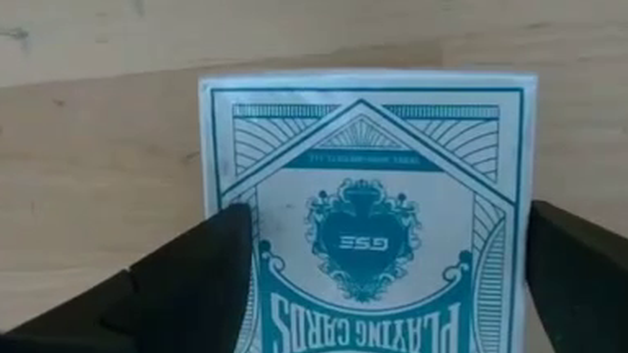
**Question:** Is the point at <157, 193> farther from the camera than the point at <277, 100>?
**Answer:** Yes

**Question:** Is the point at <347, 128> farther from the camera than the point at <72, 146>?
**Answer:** No

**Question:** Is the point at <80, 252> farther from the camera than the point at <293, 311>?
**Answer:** Yes

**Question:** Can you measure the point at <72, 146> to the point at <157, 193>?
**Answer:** 1.0 inches

